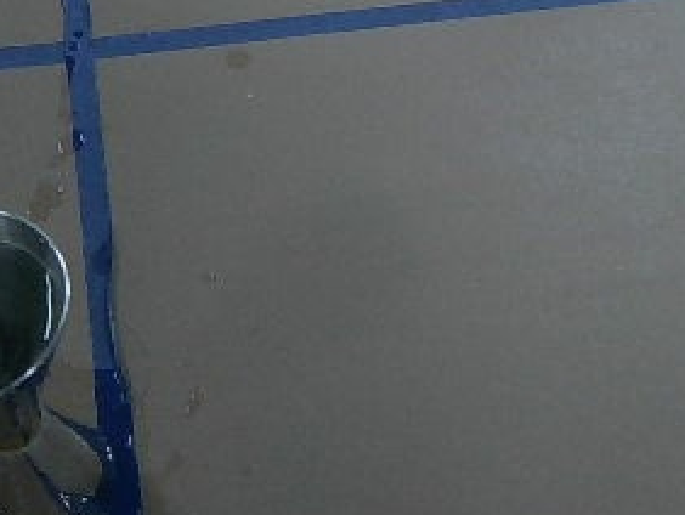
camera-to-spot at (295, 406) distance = 14.2in.
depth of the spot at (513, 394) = 14.4in.
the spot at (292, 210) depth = 15.5in.
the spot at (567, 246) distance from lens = 15.5in.
